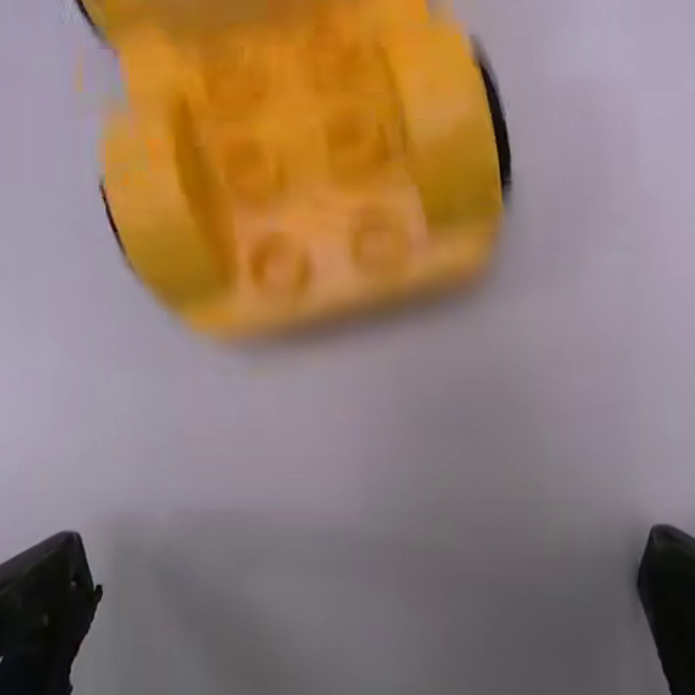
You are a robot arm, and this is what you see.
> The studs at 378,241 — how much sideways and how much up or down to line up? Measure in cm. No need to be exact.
0 right and 5 up
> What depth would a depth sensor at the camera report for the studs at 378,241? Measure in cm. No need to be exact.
9
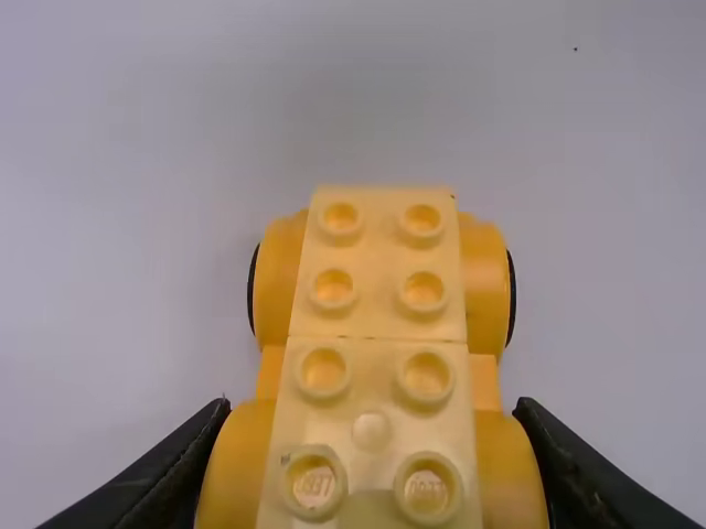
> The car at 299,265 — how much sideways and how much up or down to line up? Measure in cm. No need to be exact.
1 left and 3 up
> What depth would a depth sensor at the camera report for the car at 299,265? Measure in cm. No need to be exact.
9
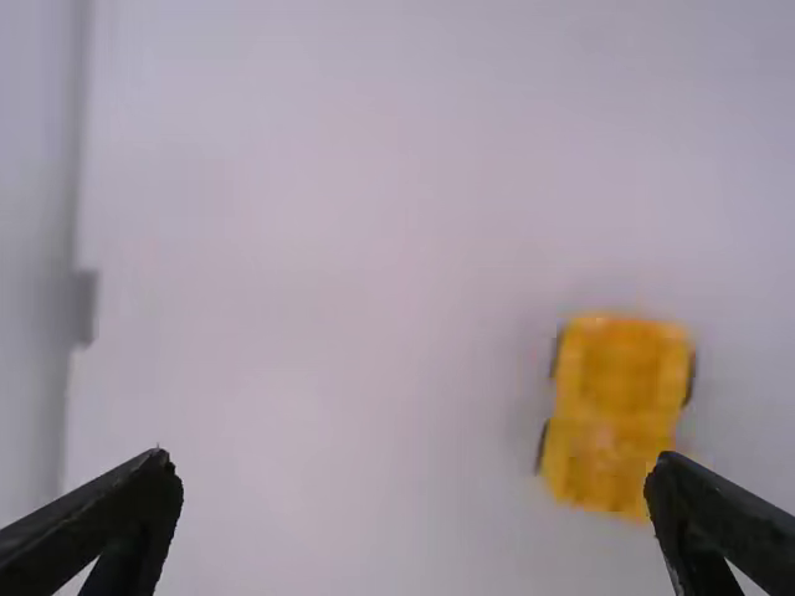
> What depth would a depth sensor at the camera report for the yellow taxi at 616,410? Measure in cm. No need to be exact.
22
